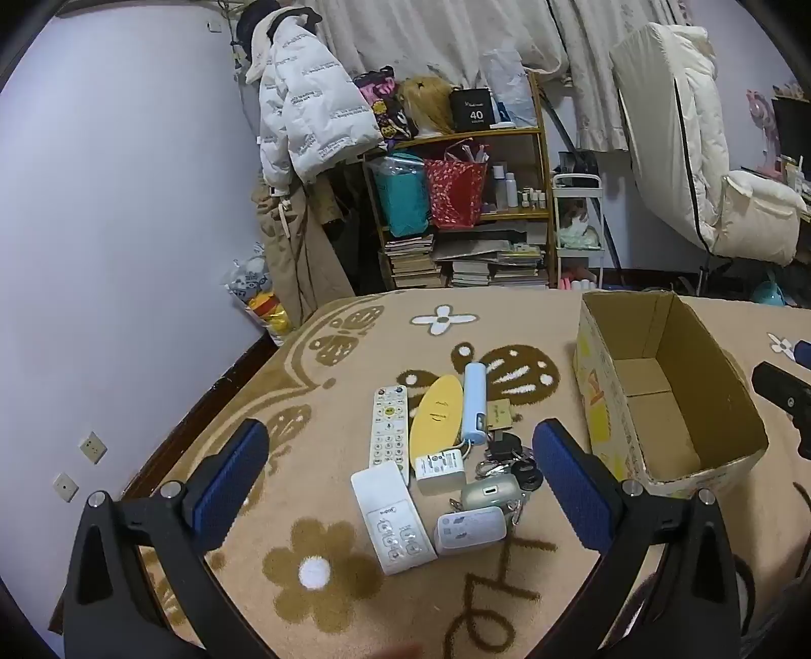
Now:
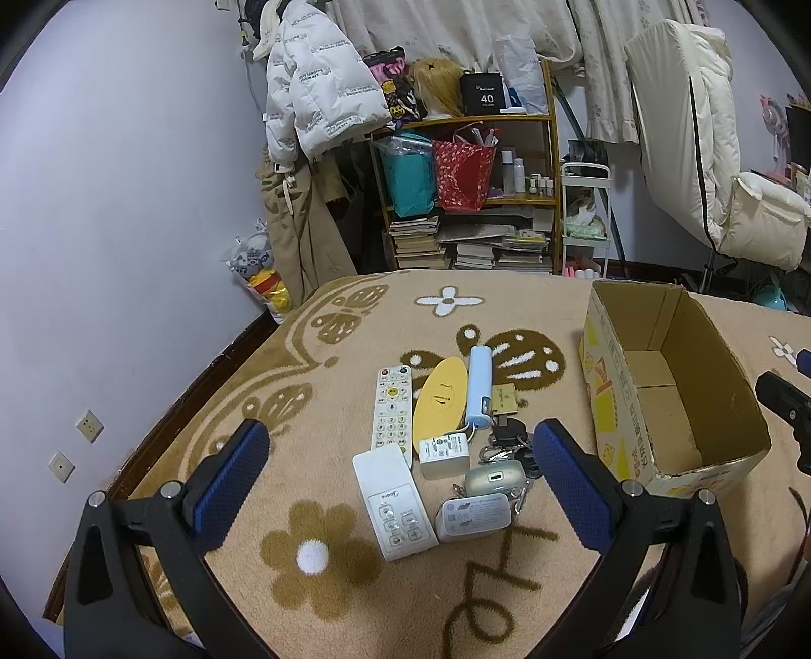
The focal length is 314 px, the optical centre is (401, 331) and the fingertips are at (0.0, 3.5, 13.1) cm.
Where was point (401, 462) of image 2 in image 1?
[398, 479]
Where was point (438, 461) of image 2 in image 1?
[434, 477]
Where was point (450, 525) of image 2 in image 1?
[447, 539]
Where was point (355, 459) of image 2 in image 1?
[353, 477]
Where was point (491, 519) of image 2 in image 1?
[487, 532]
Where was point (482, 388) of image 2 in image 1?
[477, 405]
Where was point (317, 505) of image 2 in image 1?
[318, 522]
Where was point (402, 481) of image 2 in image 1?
[400, 497]
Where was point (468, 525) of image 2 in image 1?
[464, 538]
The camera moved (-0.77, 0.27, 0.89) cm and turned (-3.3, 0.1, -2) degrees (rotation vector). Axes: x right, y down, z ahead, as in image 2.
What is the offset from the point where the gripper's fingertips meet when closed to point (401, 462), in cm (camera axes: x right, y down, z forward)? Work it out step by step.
In image 1: (398, 479)
Lens distortion: small
Corrected for the turn = (398, 479) rotated by (3.3, -0.1, 2) degrees = (393, 457)
Shift in x = 393 - 401 = -8 px, too small to triangulate
Estimated depth ~ 27.4 cm
Right of the camera ~ 0.1 cm
Down from the camera ~ 12.1 cm
From the fingertips = (right, down, depth) - fingertips = (0.1, 12.1, 27.4) - (0.0, 3.5, 13.1) = (0.1, 8.6, 14.3) cm
Would the fingertips close on that exact spot? no
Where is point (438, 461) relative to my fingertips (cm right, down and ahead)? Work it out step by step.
In image 1: (434, 477)
Lens distortion: small
Corrected for the turn = (434, 477) rotated by (3.3, -0.1, 2) degrees = (428, 457)
Shift in x = 428 - 438 = -10 px
Pixels from centre = 428 - 401 = 27 px
Depth = (focal length * move right - pixels from centre * move ahead) / shift = (314 * (-0.77) - 27 * 0.89) / (-10) = (-241.78 - 24.03) / (-10) = -265.81 / (-10) = 26.6 cm
Right of the camera ~ 3.4 cm
Down from the camera ~ 11.7 cm
From the fingertips = (right, down, depth) - fingertips = (3.4, 11.7, 26.6) - (0.0, 3.5, 13.1) = (3.4, 8.2, 13.5) cm
Would the fingertips close on that exact spot? no
